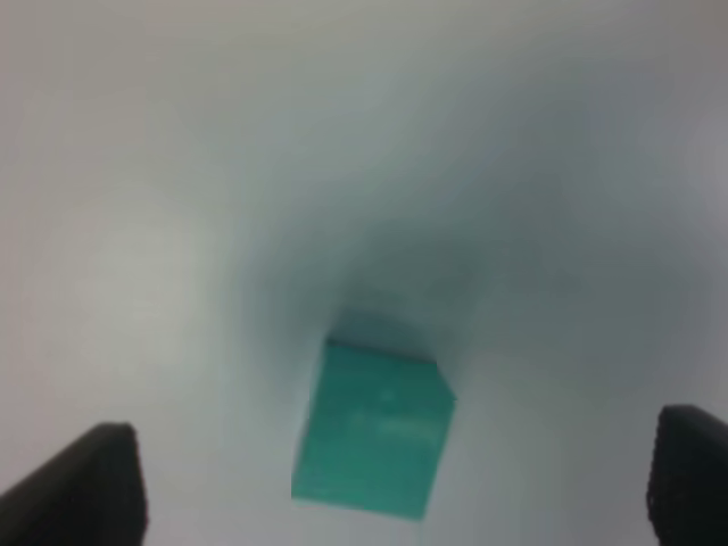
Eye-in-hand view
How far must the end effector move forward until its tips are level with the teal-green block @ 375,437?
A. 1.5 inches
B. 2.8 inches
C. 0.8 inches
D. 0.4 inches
B.
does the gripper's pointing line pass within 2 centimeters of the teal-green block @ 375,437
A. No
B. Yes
A.
